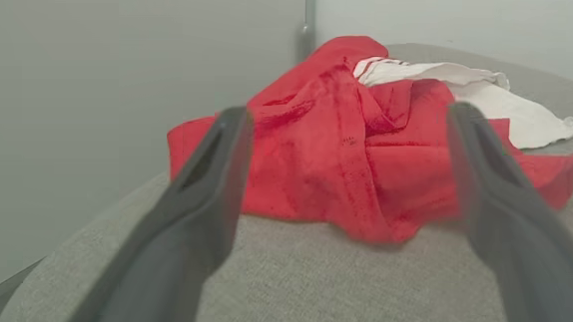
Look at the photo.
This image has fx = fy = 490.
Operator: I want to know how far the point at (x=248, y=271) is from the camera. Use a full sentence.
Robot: Measured from the camera, the point at (x=248, y=271) is 12.0 inches away.
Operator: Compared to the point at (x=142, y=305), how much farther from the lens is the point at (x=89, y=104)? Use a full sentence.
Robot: The depth of the point at (x=89, y=104) exceeds that of the point at (x=142, y=305) by 23.4 inches.
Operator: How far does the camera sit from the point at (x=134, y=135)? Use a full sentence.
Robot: The camera sees the point at (x=134, y=135) at a depth of 29.0 inches.
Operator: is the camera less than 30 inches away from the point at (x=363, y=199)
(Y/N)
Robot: Y
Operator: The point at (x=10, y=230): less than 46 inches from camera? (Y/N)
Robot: Y
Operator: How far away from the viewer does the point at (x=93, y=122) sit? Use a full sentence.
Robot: The scene depth at the point at (x=93, y=122) is 26.7 inches.
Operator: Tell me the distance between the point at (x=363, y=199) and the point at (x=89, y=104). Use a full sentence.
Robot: A string stretched from the point at (x=363, y=199) to the point at (x=89, y=104) would measure 19.1 inches.
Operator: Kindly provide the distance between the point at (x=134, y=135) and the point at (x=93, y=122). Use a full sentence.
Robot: The point at (x=134, y=135) and the point at (x=93, y=122) sit about 2.8 inches from each other.
